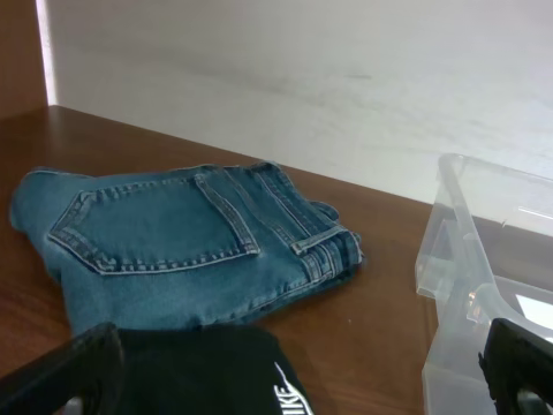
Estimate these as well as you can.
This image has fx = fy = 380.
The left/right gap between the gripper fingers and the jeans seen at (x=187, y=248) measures 10.1 cm left.
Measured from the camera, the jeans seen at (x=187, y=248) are 31.2 cm away.
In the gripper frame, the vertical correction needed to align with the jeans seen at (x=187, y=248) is 9.5 cm down.
